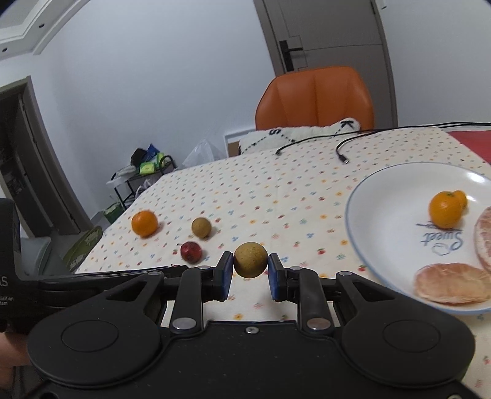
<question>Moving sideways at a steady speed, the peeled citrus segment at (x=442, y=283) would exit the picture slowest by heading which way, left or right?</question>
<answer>left</answer>
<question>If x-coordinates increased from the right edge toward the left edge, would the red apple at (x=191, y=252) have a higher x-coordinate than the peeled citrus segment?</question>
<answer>yes</answer>
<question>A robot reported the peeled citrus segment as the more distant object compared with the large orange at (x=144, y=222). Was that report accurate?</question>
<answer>no</answer>
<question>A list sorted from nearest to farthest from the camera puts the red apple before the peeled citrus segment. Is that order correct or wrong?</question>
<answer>wrong</answer>
